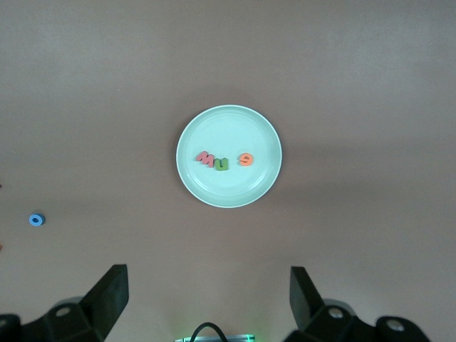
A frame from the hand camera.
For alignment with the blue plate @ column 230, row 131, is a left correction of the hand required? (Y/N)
N
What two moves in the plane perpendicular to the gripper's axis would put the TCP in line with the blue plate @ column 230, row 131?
right: 1.6 centimetres and up: 9.4 centimetres
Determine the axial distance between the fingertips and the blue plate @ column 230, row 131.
37.1 centimetres
